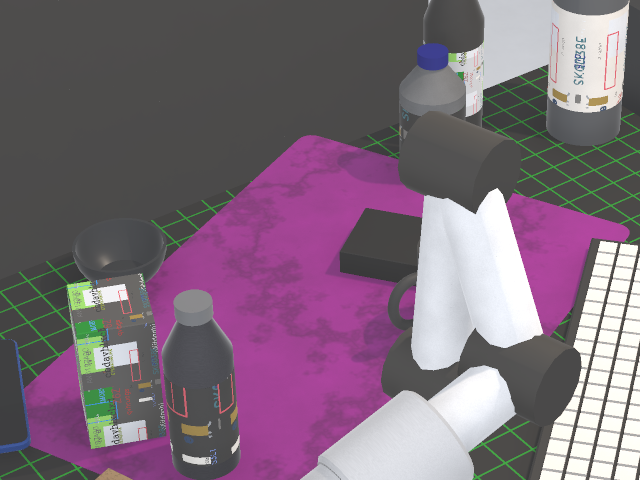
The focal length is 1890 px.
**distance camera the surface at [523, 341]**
4.1 feet

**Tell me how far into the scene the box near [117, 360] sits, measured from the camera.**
5.0 feet

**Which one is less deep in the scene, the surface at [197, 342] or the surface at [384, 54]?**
the surface at [197, 342]

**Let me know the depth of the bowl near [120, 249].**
5.8 feet

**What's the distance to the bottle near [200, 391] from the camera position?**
4.8 feet

